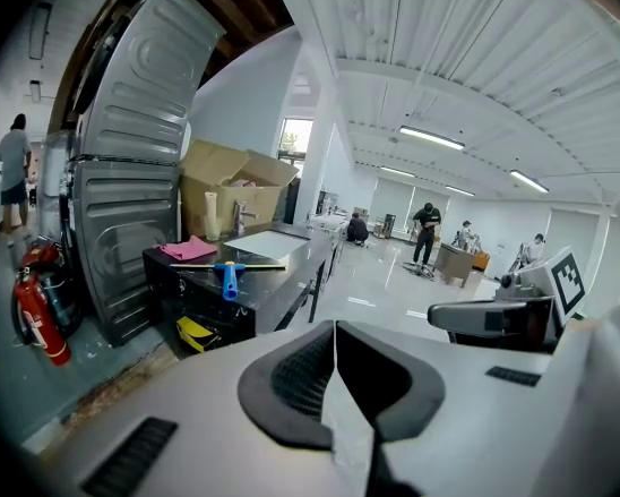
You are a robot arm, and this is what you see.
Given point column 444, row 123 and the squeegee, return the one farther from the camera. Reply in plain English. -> Between point column 444, row 123 and the squeegee, the object deeper in the scene is point column 444, row 123.
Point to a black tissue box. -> I can't find the black tissue box in this picture.
